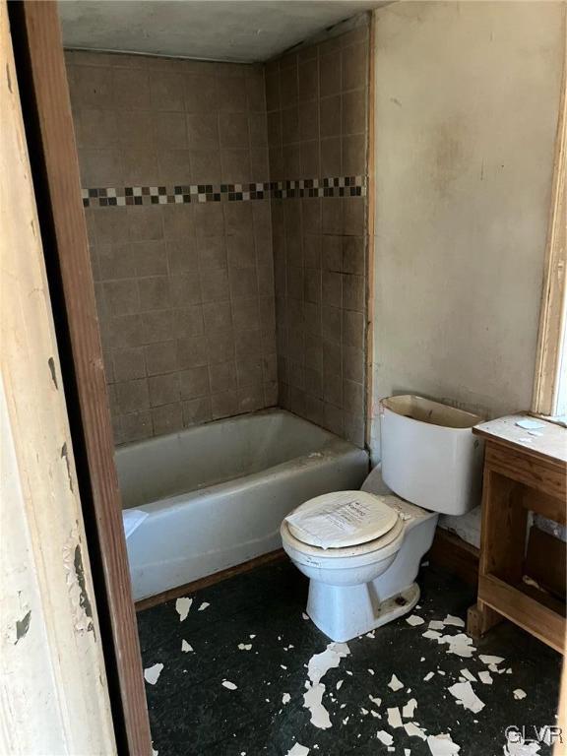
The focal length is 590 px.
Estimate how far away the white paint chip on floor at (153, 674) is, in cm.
198.5
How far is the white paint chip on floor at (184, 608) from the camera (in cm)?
230.9
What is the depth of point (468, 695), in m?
1.829
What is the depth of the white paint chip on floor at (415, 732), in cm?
172.8
